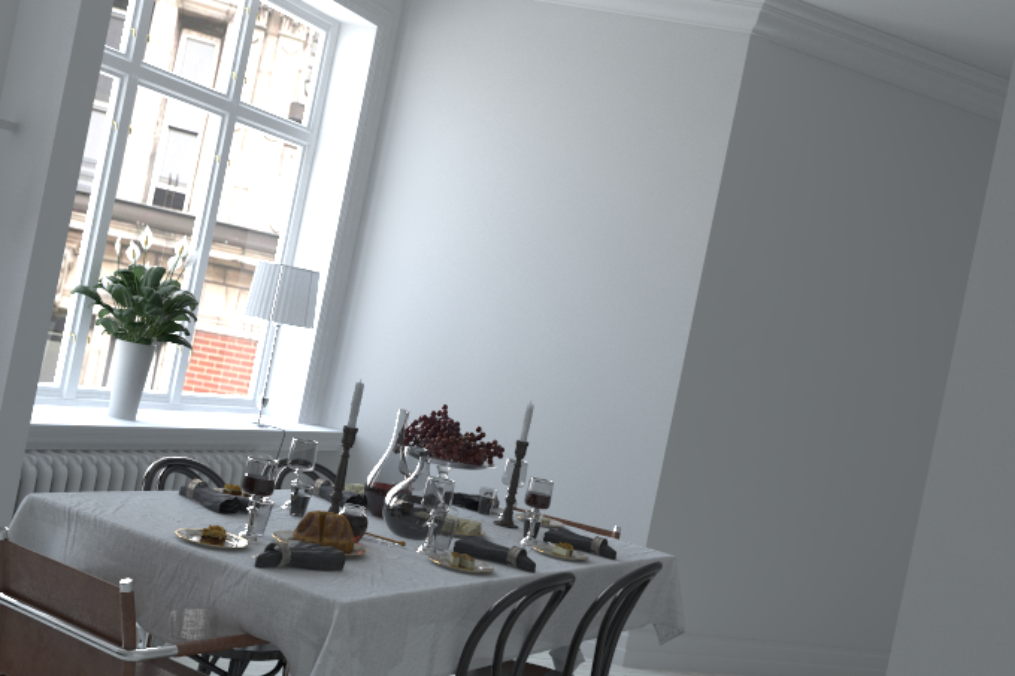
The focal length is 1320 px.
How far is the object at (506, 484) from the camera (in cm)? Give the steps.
Opposite edges: (517, 462), (496, 524)
Actual size ~ 23.3 cm
Size in pixels = sqrt((517 - 496)**2 + (524 - 462)**2) = 65 px
Depth = focal length * actual size / size in pixels = 1320 * 23.3 / 65 = 473.2 cm
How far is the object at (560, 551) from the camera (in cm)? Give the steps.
Opposite edges: (532, 548), (589, 555)
Actual size ~ 18.3 cm
Size in pixels = sqrt((589 - 532)**2 + (555 - 548)**2) = 57 px
Depth = focal length * actual size / size in pixels = 1320 * 18.3 / 57 = 423.8 cm
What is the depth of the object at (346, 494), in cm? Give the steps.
Opposite edges: (305, 491), (365, 499)
Actual size ~ 20.1 cm
Size in pixels = sqrt((365 - 305)**2 + (499 - 491)**2) = 61 px
Depth = focal length * actual size / size in pixels = 1320 * 20.1 / 61 = 435.0 cm
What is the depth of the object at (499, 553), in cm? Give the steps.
Opposite edges: (454, 541), (535, 563)
Actual size ~ 24.6 cm
Size in pixels = sqrt((535 - 454)**2 + (563 - 541)**2) = 84 px
Depth = focal length * actual size / size in pixels = 1320 * 24.6 / 84 = 386.6 cm
